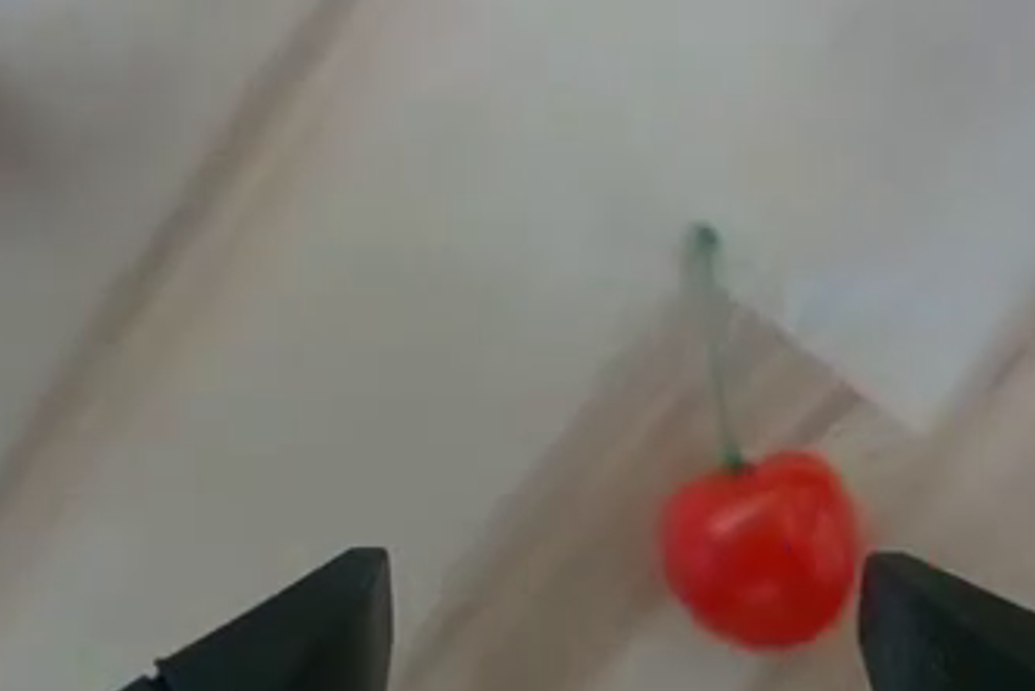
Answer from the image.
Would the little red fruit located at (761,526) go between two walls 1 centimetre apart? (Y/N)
N
